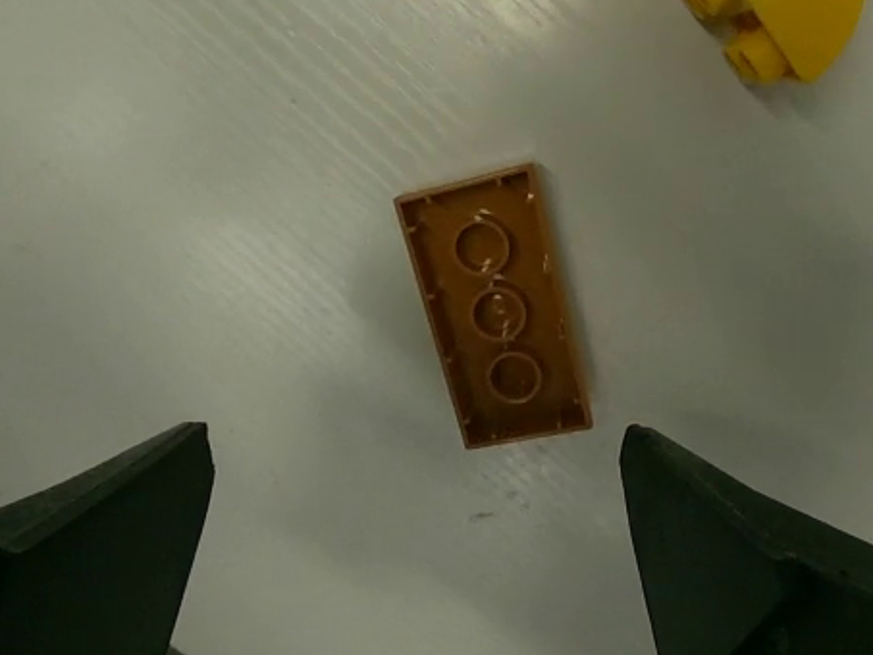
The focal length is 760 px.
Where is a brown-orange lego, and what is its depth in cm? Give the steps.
Position in the image: (478, 241)
Opposite edges: (465, 182), (524, 438)
Apparent span = √((524 - 465)² + (438 - 182)²) = 263 px
True span ≈ 6.3 cm
Distance = focal length · true span / apparent span = 760 · 6.3 / 263 = 18.2 cm
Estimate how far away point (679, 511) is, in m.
0.11
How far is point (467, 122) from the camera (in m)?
0.17
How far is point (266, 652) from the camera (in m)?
0.24
